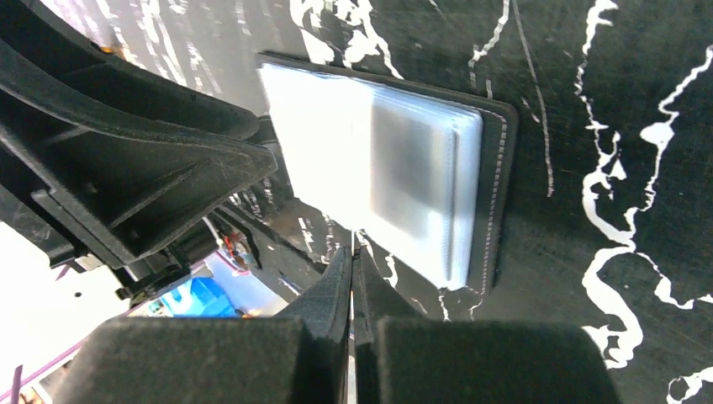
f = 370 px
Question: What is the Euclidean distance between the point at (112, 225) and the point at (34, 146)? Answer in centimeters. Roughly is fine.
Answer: 4 cm

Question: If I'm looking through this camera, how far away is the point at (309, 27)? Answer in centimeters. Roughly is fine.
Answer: 17 cm

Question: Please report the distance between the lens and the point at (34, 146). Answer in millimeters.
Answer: 121 mm

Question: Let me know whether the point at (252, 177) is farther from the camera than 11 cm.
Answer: yes

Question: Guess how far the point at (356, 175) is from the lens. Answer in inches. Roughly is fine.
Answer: 8 in

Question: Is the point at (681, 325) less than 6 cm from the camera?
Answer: no

